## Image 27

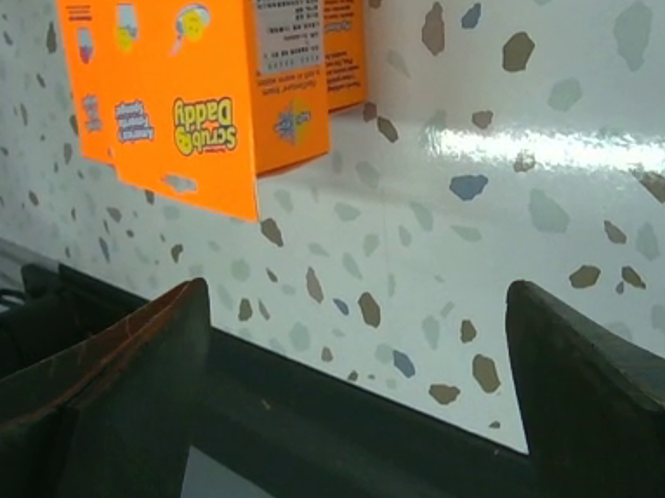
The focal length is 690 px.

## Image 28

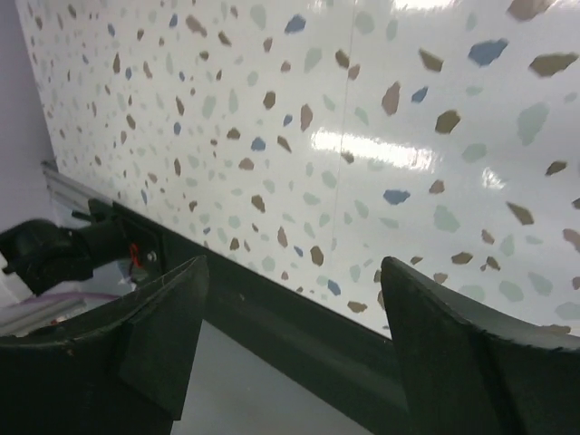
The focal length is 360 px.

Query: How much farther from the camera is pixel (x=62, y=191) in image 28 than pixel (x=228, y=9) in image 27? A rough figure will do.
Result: 0.43 metres.
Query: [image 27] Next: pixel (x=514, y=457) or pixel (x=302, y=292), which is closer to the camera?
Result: Pixel (x=514, y=457).
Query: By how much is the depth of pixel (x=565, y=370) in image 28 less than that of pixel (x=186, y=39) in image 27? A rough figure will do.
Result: 0.20 metres.
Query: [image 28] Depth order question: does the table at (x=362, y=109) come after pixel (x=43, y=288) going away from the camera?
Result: No.
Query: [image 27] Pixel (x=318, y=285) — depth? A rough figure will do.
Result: 0.38 metres.
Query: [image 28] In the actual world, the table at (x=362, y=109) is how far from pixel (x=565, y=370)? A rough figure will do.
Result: 0.22 metres.
